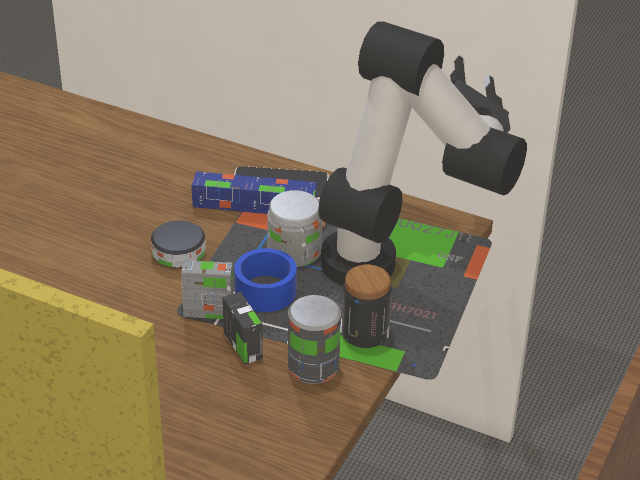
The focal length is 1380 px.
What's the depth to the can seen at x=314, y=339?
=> 192 centimeters
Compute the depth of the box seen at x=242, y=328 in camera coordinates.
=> 196 centimeters
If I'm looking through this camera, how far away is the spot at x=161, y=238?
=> 217 centimeters
